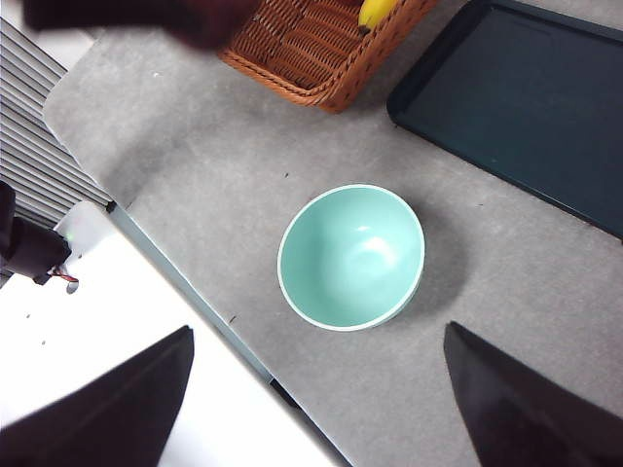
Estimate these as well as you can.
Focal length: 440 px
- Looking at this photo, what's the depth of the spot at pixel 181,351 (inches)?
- Roughly 4.4 in.
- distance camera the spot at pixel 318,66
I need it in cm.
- Roughly 49.7 cm.
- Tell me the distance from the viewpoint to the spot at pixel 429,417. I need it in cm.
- Roughly 32.7 cm.
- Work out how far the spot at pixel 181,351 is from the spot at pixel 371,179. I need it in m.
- Roughly 0.335 m.
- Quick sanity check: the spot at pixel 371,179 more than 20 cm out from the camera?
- Yes.
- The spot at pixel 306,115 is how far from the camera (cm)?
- Roughly 48.7 cm.
